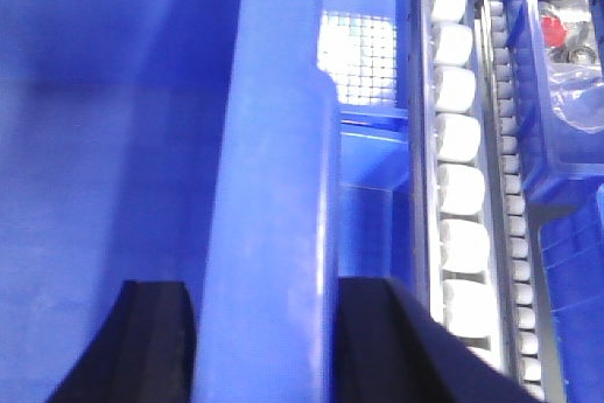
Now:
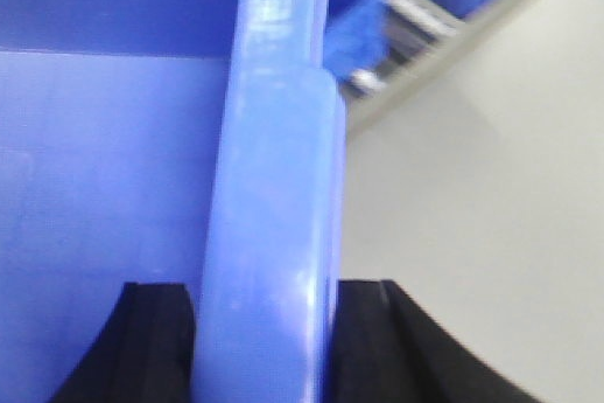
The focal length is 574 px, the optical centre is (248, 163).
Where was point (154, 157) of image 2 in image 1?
[106, 215]
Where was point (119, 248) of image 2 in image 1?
[72, 319]
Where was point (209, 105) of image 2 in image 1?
[162, 150]
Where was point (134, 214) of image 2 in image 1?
[87, 279]
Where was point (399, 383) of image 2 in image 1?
on the gripper
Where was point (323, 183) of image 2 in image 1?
moved
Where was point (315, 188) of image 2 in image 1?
moved
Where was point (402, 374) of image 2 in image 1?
on the gripper
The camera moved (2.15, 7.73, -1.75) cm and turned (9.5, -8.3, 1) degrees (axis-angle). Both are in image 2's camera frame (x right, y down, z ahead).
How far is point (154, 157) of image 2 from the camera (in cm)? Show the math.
In image 1: (106, 215)
Lens distortion: small
Corrected for the turn = (106, 215) rotated by (-9.5, 8.3, -1) degrees = (191, 313)
Disparity in y = 313 - 157 = 156 px
Pixels from centre = 313 - 163 = 150 px
Depth = (focal length * move down - pixels from centre * move ahead) / disparity = (574 * 7.73 - 150 * (-1.75)) / 156 = (4437.02 - (-262.5)) / 156 = 4699.52 / 156 = 30.1 cm
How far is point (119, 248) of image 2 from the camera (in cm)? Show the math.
In image 1: (72, 319)
Lens distortion: small
Corrected for the turn = (72, 319) rotated by (-9.5, 8.3, -1) degrees = (156, 422)
Disparity in y = 422 - 248 = 174 px
Pixels from centre = 422 - 163 = 259 px
Depth = (focal length * move down - pixels from centre * move ahead) / disparity = (574 * 7.73 - 259 * (-1.75)) / 174 = (4437.02 - (-453.25)) / 174 = 4890.27 / 174 = 28.1 cm
